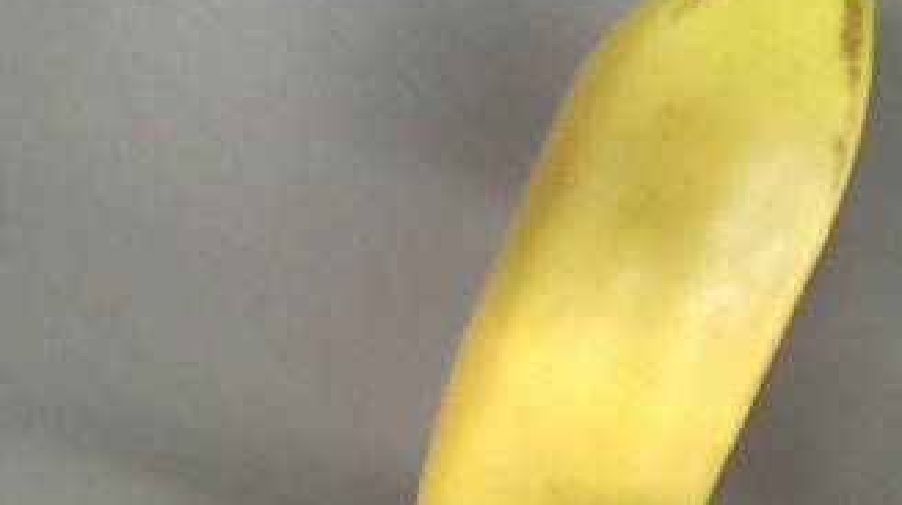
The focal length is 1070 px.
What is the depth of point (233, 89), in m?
0.191
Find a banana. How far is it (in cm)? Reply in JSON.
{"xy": [674, 213], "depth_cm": 11.5}
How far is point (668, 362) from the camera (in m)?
0.119
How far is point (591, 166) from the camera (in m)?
0.117
